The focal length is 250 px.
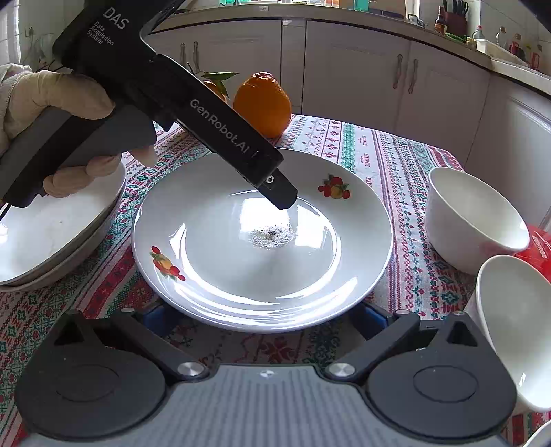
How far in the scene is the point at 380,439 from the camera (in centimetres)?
3.4

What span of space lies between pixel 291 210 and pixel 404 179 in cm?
16.5

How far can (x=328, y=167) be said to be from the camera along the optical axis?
0.724 ft

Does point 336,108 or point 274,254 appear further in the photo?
point 336,108

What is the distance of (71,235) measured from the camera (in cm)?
18.1

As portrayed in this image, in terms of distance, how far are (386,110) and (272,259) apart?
0.93 m

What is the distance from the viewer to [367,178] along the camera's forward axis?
0.890 feet

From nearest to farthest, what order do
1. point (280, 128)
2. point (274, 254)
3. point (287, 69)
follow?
point (274, 254) → point (280, 128) → point (287, 69)

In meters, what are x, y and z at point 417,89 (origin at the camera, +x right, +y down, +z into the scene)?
(0.565, -0.548, 0.720)

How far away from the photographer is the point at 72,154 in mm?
120

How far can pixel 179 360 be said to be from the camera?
0.195 feet

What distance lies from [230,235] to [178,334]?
0.276 ft

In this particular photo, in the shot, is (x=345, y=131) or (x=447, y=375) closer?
(x=447, y=375)

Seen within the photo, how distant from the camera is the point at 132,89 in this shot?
0.338 feet

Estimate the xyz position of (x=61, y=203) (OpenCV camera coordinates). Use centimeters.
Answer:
(-21.3, -3.4, 20.2)

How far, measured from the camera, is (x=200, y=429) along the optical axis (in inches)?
1.46

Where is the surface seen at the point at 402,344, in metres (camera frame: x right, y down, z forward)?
(0.044, 0.035, 0.070)

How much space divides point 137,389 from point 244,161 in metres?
0.10

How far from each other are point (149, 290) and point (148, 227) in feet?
0.14

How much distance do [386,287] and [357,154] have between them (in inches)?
8.52

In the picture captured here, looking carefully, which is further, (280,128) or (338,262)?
(280,128)

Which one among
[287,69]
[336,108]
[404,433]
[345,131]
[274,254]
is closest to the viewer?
[404,433]

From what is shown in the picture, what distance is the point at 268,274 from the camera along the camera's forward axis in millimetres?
169
